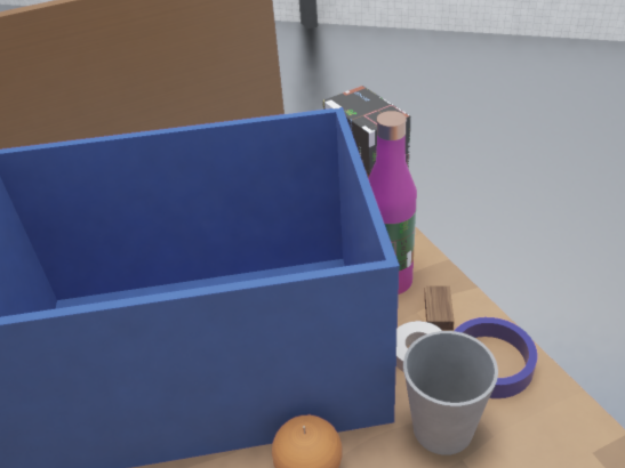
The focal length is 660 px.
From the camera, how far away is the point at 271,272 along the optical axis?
84.5cm

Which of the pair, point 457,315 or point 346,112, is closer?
point 457,315

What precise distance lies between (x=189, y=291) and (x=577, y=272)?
1766 millimetres

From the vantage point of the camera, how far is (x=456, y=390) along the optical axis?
65.9 cm

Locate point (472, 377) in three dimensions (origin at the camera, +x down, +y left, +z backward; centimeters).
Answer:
(14.0, -15.6, -63.4)

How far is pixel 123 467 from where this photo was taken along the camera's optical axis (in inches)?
25.46

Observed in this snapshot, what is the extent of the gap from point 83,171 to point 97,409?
0.266 m

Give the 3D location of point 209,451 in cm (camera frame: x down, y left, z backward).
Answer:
(21.5, 10.2, -65.1)

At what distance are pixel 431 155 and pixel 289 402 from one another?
2053mm

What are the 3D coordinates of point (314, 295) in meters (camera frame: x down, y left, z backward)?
(0.050, -0.002, -0.532)

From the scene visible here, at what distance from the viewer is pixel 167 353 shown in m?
0.551

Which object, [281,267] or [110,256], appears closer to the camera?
[110,256]

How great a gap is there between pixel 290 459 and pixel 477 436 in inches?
7.61

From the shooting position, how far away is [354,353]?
1.923 ft

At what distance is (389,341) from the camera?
58.3 centimetres

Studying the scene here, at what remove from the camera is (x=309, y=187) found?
2.542ft

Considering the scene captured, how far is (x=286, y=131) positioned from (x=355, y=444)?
33.7cm

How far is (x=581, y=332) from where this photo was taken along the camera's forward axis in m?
1.838

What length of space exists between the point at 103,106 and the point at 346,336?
0.699 metres

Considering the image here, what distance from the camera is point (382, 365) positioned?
0.604 meters
